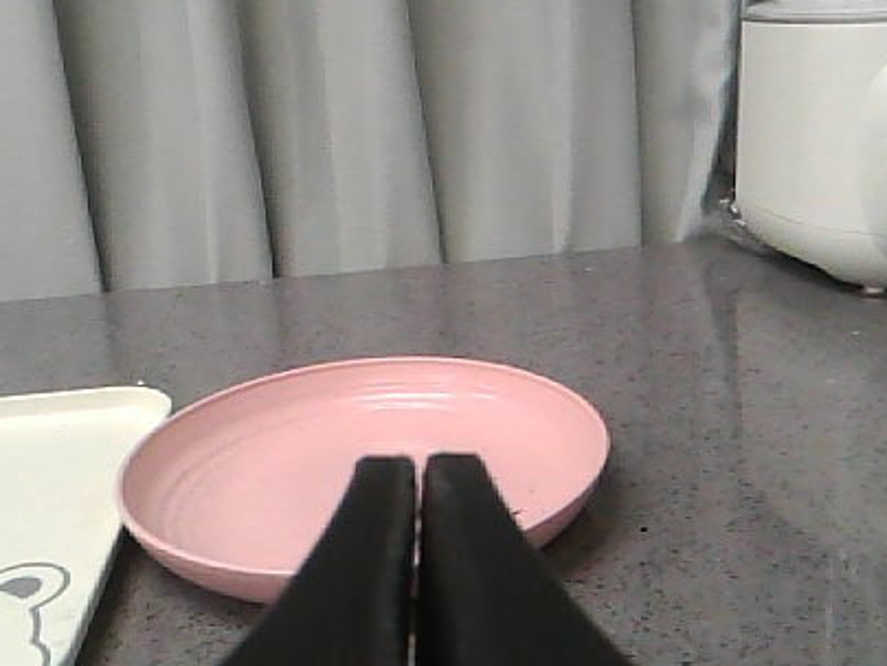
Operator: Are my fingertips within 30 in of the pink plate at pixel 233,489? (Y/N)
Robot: Y
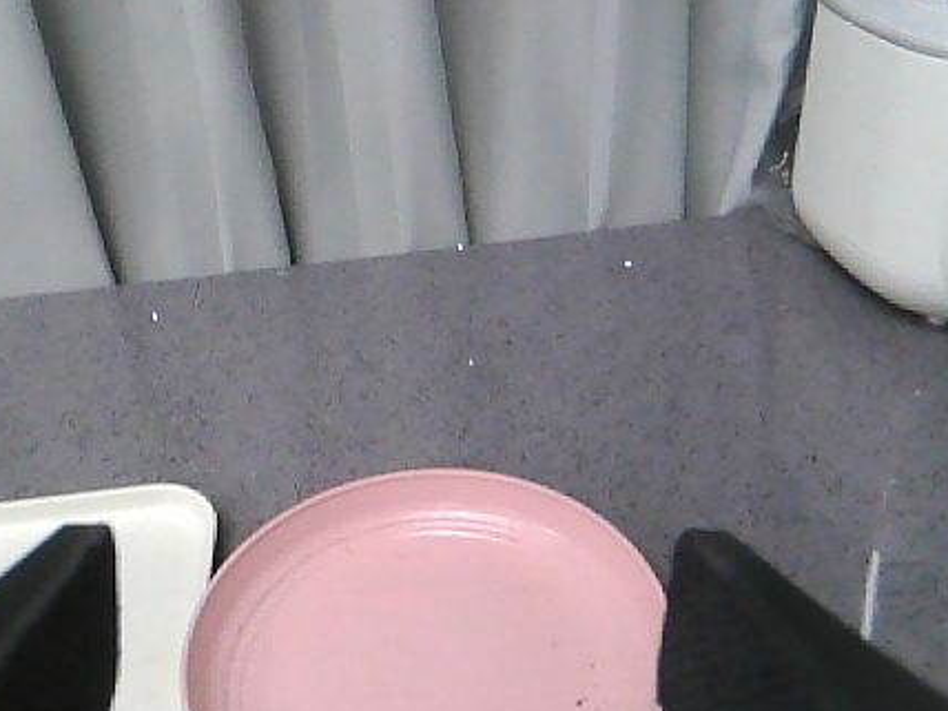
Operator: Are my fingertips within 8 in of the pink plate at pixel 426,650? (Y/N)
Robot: N
